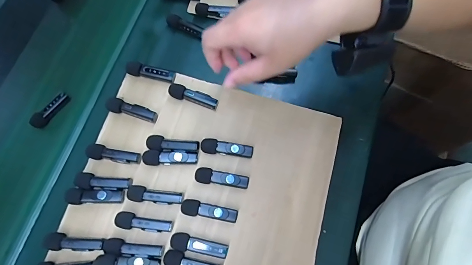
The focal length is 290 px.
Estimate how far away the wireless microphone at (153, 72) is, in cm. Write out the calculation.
Edges: (125, 66), (174, 79)
Physical span across the line of sight ≈ 6.7 cm
Span in pixels = √((174 − 125)² + (79 − 66)²) = 51 px
Depth = focal length × physical span / span in pixels = 290 × 6.7 / 51 = 38.1 cm
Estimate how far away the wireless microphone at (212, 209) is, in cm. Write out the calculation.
Edges: (181, 205), (237, 215)
Physical span across the line of sight ≈ 6.7 cm
Span in pixels = √((237 − 181)² + (215 − 205)²) = 57 px
Depth = focal length × physical span / span in pixels = 290 × 6.7 / 57 = 34.1 cm
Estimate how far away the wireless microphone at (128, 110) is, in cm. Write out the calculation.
Edges: (106, 102), (157, 119)
Physical span across the line of sight ≈ 7.0 cm
Span in pixels = √((157 − 106)² + (119 − 102)²) = 54 px
Depth = focal length × physical span / span in pixels = 290 × 7.0 / 54 = 37.6 cm
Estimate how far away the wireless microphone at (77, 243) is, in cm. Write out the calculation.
Edges: (43, 241), (103, 242)
Physical span across the line of sight ≈ 6.8 cm
Span in pixels = √((103 − 43)² + (242 − 241)²) = 60 px
Depth = focal length × physical span / span in pixels = 290 × 6.8 / 60 = 32.9 cm
